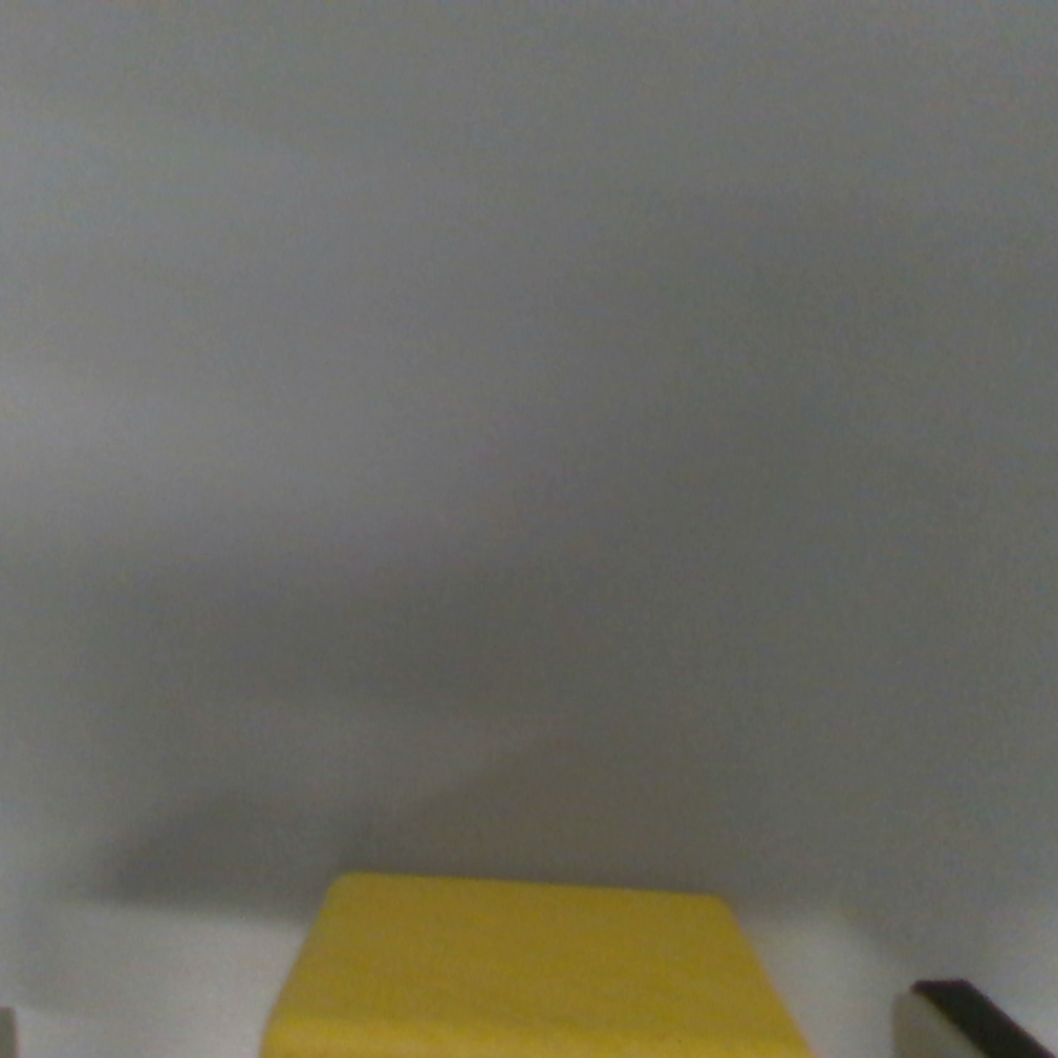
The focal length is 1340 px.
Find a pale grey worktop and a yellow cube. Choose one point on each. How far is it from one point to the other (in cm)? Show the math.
Pale grey worktop: pixel (452, 441), depth ≈ 14.5 cm
Yellow cube: pixel (534, 968), depth ≈ 12.1 cm
Gap in the image plane ≈ 5.0 cm
Depth gap = 14.5 - 12.1 = 2.4 cm
Straight-line distance = sqrt(gap in the image plane^2 + depth gap^2) = sqrt(5.0^2 + 2.4^2) = 5.5 cm
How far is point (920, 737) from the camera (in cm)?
14.6
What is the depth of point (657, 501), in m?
0.145
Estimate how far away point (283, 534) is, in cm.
14.5
